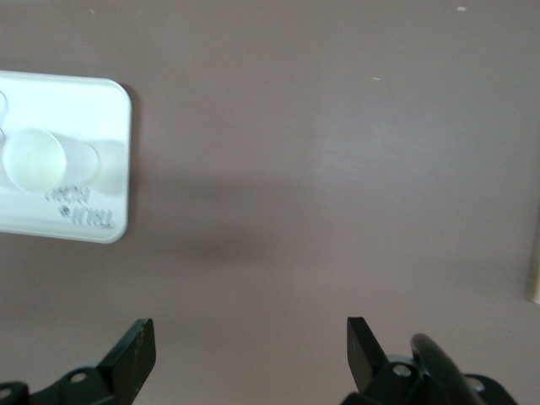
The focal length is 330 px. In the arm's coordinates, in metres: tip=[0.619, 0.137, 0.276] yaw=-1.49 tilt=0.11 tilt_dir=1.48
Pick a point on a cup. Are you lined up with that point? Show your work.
Cup: pixel (39, 159)
Spot straight below the gripper: (284, 227)
Gap right in the picture ≈ -0.289 m
Gap up in the picture ≈ 0.093 m
Picture right, in the arm's axes = (cos(yaw), sin(yaw)) = (cos(-1.49), sin(-1.49)) = (0.081, -0.997)
Picture up, in the arm's axes = (-sin(yaw), cos(yaw)) = (0.997, 0.081)
Move = gap right * picture right + gap up * picture up = -0.289 * (0.081, -0.997) + 0.093 * (0.997, 0.081) = (0.069, 0.296) m
Target = tip + move = (0.619, 0.137) + (0.069, 0.296) = (0.688, 0.433) m
Length of the move = sqrt(0.069^2 + 0.296^2) = 0.304 m
Lined up (within 0.02 m)? 0.304 >= 0.02, so no
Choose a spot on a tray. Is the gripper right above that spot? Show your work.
Tray: pixel (92, 109)
Spot straight below the gripper: (284, 227)
Gap right in the picture ≈ -0.260 m
Gap up in the picture ≈ 0.162 m
Picture right, in the arm's axes = (cos(yaw), sin(yaw)) = (cos(-1.49), sin(-1.49)) = (0.081, -0.997)
Picture up, in the arm's axes = (-sin(yaw), cos(yaw)) = (0.997, 0.081)
Move = gap right * picture right + gap up * picture up = -0.260 * (0.081, -0.997) + 0.162 * (0.997, 0.081) = (0.140, 0.272) m
Target = tip + move = (0.619, 0.137) + (0.140, 0.272) = (0.759, 0.409) m
Length of the move = sqrt(0.140^2 + 0.272^2) = 0.306 m
Lined up (within 0.02 m)? 0.306 >= 0.02, so no
